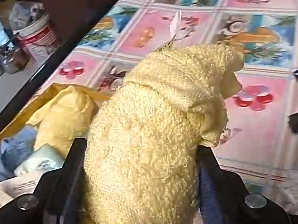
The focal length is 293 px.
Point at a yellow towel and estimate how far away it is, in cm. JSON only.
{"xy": [154, 171], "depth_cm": 9.2}
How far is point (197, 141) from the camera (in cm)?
10.3
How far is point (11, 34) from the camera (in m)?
2.406
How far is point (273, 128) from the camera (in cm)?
29.1
